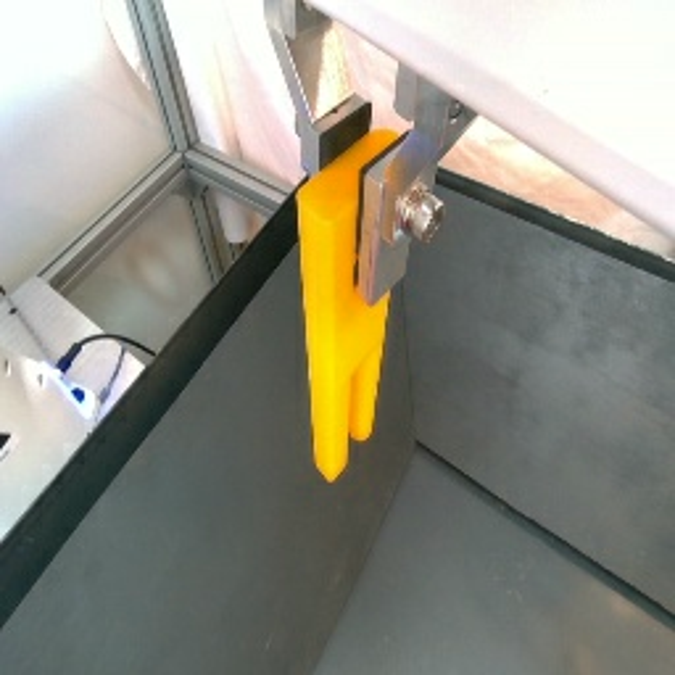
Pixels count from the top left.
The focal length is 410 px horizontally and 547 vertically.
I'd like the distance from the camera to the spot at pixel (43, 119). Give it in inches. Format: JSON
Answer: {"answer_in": 24.9}
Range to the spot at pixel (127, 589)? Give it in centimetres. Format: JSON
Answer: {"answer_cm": 27.3}
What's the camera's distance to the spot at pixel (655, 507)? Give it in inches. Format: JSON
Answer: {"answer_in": 14.0}
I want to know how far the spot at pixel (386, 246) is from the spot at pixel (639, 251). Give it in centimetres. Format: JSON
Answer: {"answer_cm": 35.4}
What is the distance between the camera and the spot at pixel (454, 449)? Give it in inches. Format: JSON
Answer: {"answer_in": 16.9}
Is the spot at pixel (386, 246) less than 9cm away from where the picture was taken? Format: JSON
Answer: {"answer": false}
